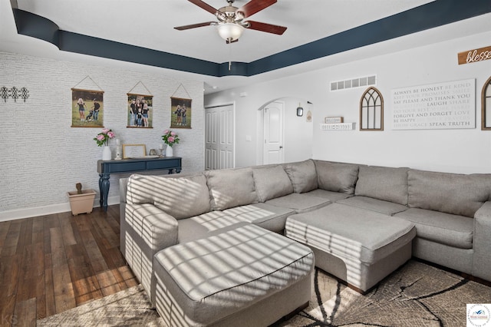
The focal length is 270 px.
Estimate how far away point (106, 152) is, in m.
4.555
